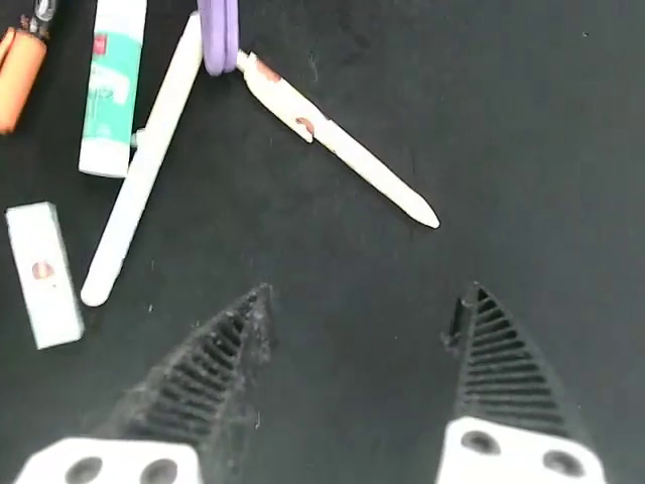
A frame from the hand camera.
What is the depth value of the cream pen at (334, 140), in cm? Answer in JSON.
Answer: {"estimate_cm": 24.2}
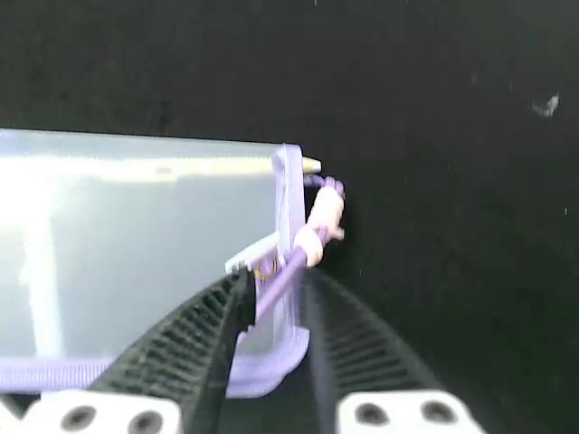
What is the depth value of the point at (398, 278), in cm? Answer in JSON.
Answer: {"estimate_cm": 22.3}
